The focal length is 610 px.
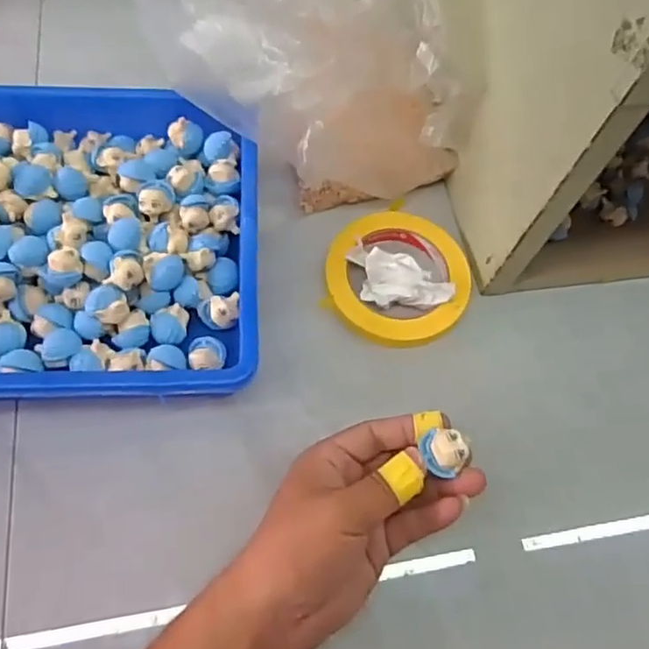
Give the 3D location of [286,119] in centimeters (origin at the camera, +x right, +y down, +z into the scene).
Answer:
(-2.7, -14.7, 42.5)

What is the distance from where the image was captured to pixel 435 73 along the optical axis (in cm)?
41.6

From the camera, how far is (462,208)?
0.50m

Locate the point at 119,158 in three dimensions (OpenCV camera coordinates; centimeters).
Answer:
(-15.8, -12.9, 45.8)

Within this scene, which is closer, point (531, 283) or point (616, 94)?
point (616, 94)

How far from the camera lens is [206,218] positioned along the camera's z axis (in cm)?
45.2

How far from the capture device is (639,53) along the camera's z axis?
27.5 centimetres

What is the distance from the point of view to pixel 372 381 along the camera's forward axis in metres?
0.45

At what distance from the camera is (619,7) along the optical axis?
287mm

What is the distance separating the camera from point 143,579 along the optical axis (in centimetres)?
38.5

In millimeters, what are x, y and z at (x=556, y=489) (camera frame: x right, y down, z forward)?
(155, 109, 428)

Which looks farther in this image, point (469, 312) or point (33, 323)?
point (469, 312)

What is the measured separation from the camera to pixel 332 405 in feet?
1.45

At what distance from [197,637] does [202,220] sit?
0.27 meters

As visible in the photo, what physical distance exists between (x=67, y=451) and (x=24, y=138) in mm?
238

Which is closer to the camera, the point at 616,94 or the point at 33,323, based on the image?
the point at 616,94

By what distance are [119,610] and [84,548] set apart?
0.04 m

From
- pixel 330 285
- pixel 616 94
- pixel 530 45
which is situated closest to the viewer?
pixel 616 94

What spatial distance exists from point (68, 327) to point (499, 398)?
30.6 centimetres

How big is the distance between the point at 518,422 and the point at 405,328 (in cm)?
10.2

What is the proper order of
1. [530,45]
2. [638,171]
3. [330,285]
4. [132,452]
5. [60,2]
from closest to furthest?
[530,45] → [132,452] → [330,285] → [638,171] → [60,2]

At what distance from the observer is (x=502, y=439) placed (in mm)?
435

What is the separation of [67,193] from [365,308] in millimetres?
240
